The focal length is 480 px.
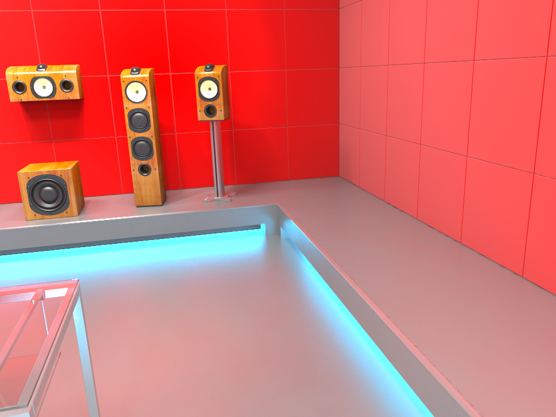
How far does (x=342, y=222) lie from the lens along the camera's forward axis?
3202 mm

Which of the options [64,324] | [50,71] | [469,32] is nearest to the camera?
[64,324]

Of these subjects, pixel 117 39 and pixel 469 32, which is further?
pixel 117 39

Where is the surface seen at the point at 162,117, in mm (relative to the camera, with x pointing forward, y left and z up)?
(4121, 988, 778)

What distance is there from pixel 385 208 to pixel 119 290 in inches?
74.8

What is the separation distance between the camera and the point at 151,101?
355 centimetres

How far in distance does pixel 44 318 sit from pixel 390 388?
4.44ft

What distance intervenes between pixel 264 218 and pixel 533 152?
204 centimetres

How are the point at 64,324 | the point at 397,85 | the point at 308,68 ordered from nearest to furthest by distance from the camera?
the point at 64,324
the point at 397,85
the point at 308,68

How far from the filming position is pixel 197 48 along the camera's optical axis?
4045 millimetres

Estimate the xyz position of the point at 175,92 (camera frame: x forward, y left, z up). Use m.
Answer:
(4.09, 0.87, 0.99)

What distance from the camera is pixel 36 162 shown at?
13.1 feet

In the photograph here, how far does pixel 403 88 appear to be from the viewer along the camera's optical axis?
324cm

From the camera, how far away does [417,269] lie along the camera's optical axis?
242 centimetres

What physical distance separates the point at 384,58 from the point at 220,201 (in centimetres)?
164

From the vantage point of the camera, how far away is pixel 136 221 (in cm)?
351

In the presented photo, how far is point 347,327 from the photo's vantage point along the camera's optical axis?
2.38 metres

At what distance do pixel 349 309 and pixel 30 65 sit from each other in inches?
125

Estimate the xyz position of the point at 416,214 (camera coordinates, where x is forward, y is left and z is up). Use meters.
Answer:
(3.23, -0.93, -0.04)

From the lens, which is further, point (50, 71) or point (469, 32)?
point (50, 71)

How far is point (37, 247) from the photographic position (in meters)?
3.59

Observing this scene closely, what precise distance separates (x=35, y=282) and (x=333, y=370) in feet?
6.71

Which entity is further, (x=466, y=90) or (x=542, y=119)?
(x=466, y=90)
